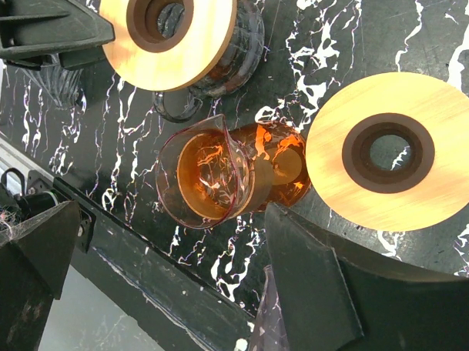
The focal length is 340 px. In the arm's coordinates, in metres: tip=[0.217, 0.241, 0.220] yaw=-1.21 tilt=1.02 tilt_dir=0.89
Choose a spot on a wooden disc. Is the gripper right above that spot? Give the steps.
Wooden disc: pixel (410, 95)
Spot straight below the gripper: (307, 181)
Offset right in the picture: about 0.074 m
Offset up in the picture: about 0.065 m
Picture right, in the arm's axes = (cos(yaw), sin(yaw)) = (cos(-1.21), sin(-1.21)) = (0.353, -0.936)
Picture up, in the arm's axes = (-sin(yaw), cos(yaw)) = (0.936, 0.353)
Move = offset right * picture right + offset up * picture up = 0.074 * (0.353, -0.936) + 0.065 * (0.936, 0.353) = (0.087, -0.046) m
Goal = tip + move = (0.217, 0.241) + (0.087, -0.046) = (0.304, 0.195) m
Distance to move = sqrt(0.087^2 + (-0.046)^2) = 0.098 m
Lined up (within 0.02 m)? 0.098 >= 0.02, so no
